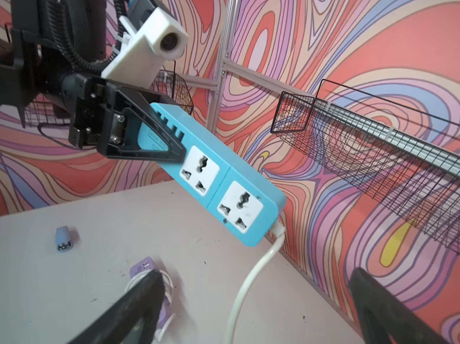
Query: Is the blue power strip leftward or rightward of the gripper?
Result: Left.
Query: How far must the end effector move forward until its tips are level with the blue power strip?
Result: 8.3 cm.
